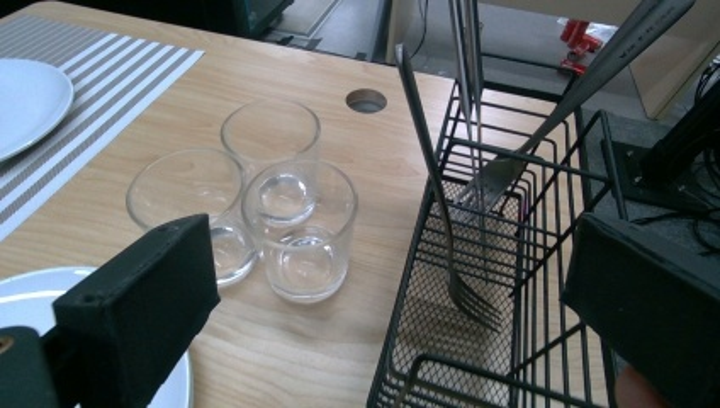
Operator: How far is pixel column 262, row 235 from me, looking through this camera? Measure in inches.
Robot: Approx. 8 inches
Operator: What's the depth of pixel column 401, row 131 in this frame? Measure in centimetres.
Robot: Approx. 41 centimetres
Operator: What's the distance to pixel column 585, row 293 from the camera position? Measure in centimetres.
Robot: Approx. 8 centimetres
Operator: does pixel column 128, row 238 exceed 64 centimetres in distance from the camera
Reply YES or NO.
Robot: NO
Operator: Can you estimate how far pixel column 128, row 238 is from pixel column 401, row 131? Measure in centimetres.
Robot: Approx. 28 centimetres
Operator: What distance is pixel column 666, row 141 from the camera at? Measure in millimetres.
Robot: Approx. 1219 millimetres
